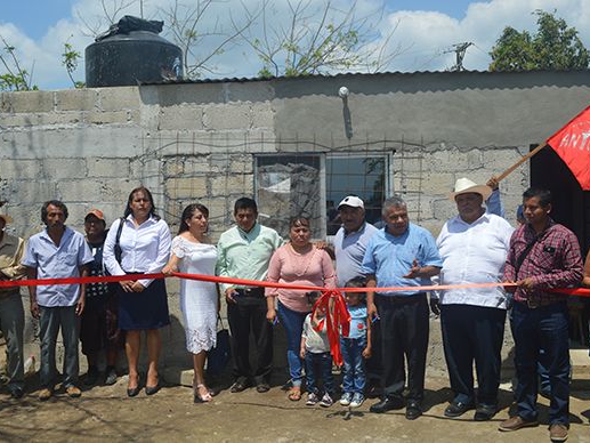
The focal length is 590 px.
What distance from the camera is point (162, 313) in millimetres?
5336

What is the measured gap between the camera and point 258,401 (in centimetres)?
509

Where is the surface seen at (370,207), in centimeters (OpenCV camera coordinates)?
(75, -14, 594)

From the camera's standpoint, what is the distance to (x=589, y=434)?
4.23 meters

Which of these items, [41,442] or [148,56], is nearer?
[41,442]

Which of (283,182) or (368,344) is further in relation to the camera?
(283,182)

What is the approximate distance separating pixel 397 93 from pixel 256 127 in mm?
1419

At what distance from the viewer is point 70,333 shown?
5269 millimetres

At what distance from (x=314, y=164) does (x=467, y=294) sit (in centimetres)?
214

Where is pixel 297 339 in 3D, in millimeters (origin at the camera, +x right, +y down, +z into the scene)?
(19, 1012, 5076)

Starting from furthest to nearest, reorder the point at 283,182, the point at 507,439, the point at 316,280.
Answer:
the point at 283,182 → the point at 316,280 → the point at 507,439

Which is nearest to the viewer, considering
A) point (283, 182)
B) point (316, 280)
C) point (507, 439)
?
point (507, 439)

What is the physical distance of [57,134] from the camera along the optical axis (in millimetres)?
6040

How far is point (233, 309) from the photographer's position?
5.30 m

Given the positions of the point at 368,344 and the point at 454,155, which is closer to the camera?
the point at 368,344

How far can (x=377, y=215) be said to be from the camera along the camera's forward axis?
5936 millimetres

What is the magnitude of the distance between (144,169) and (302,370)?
2545 millimetres

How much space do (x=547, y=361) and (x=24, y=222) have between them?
5.01 meters

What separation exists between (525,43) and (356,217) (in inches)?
816

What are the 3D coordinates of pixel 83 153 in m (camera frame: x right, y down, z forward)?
(-2.16, -0.70, 6.02)

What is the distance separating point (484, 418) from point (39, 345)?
4327mm

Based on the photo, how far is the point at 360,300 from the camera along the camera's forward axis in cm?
488

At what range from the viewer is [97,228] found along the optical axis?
18.3 feet
